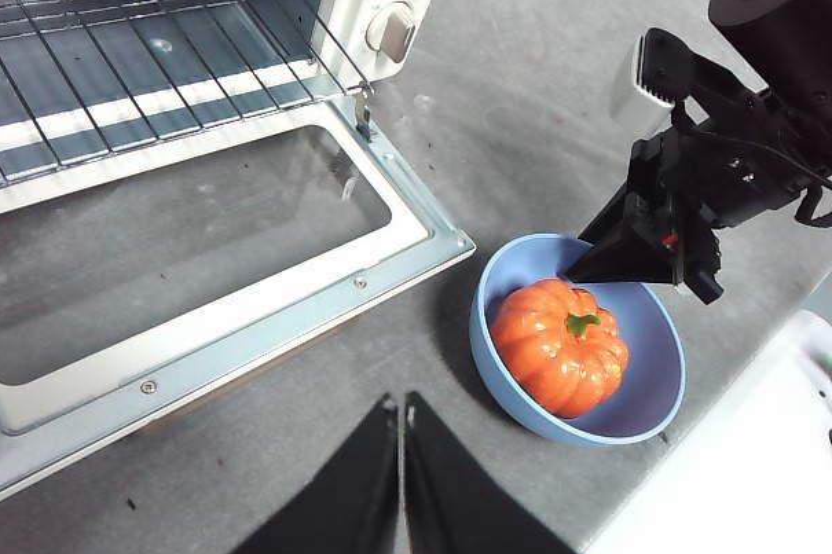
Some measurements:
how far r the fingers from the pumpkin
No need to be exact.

roughly 247 mm

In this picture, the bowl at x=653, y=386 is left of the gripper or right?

right

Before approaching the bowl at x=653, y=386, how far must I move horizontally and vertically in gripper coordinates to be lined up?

right by 153 mm / down by 136 mm

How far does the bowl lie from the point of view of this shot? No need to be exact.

roughly 385 mm

